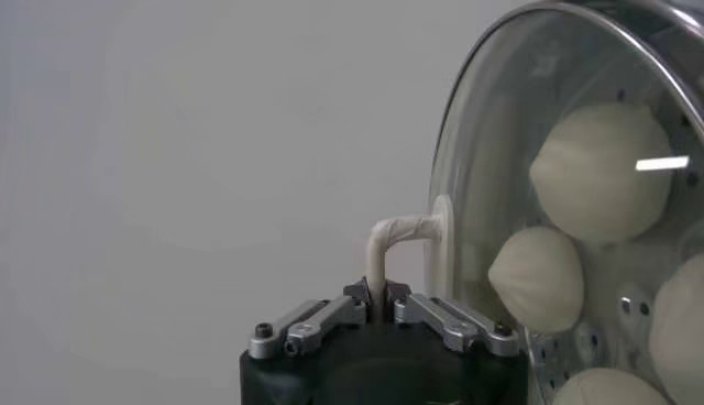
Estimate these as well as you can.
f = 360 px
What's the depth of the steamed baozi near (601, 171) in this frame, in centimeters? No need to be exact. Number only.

22

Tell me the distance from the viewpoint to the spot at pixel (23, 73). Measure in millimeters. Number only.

529

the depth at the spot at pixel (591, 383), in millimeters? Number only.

194

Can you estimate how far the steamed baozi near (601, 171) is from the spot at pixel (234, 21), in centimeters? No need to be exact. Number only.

52

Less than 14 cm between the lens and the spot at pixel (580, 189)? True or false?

False

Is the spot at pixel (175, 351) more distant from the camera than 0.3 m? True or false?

True

